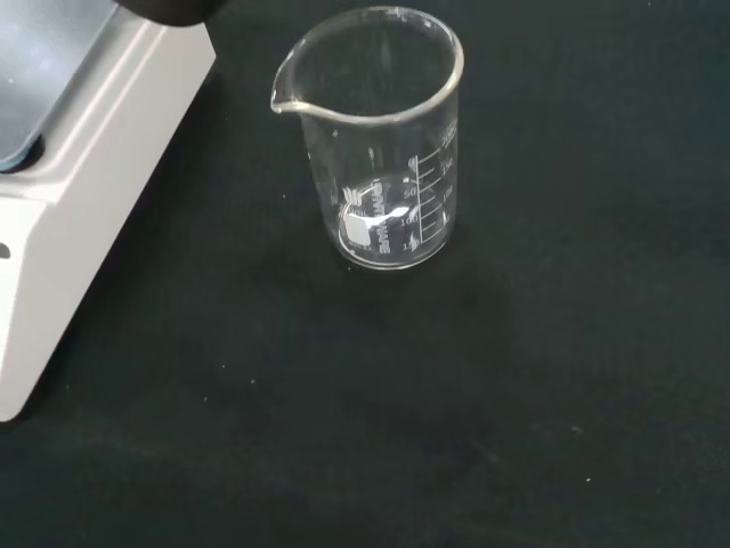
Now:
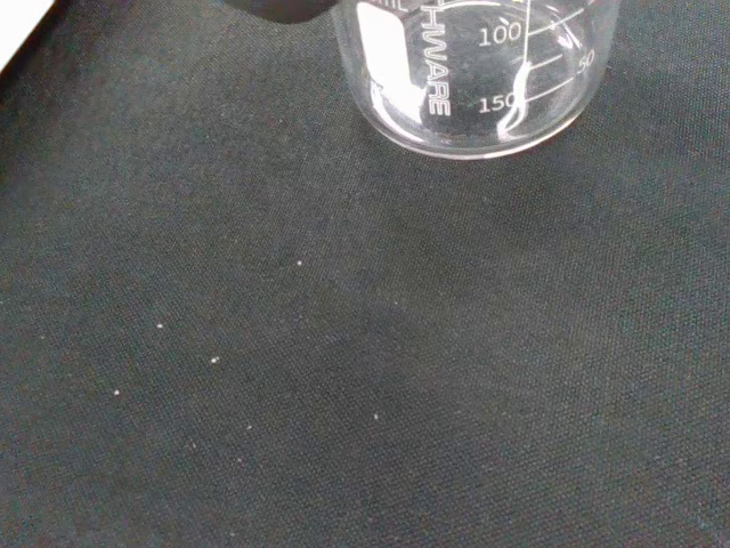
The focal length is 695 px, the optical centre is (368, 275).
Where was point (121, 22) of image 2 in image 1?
[180, 197]
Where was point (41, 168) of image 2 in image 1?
[146, 286]
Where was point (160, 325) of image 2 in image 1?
[222, 368]
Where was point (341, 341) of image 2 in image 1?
[314, 372]
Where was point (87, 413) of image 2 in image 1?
[190, 413]
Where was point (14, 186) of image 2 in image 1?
[132, 296]
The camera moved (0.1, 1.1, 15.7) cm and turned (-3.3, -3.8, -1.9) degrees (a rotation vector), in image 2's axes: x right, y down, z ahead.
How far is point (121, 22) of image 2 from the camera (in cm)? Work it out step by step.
Same point in image 1: (180, 197)
Lens distortion: small
Without the rotation = (180, 197) rotated by (3.3, 3.8, 1.9) degrees = (231, 152)
Disparity in y = 152 - 22 = 130 px
Pixels from centre = 152 - 275 = -123 px
Depth = (focal length · move down - pixels from centre · move ahead) / disparity = (695 · 1.1 - (-123) · 15.7) / 130 = (764.5 - (-1931.1)) / 130 = 2695.6 / 130 = 20.7 cm
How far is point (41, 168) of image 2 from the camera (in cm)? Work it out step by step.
Same point in image 1: (146, 286)
Lens distortion: small
Without the rotation = (146, 286) rotated by (3.3, 3.8, 1.9) degrees = (196, 240)
Disparity in x = 196 - 41 = 155 px
Pixels from centre = 196 - 368 = -172 px
Depth = (focal length · move right - pixels from centre · move ahead) / disparity = (695 · 0.1 - (-172) · 15.7) / 155 = (69.5 - (-2700.4)) / 155 = 2769.9 / 155 = 17.9 cm
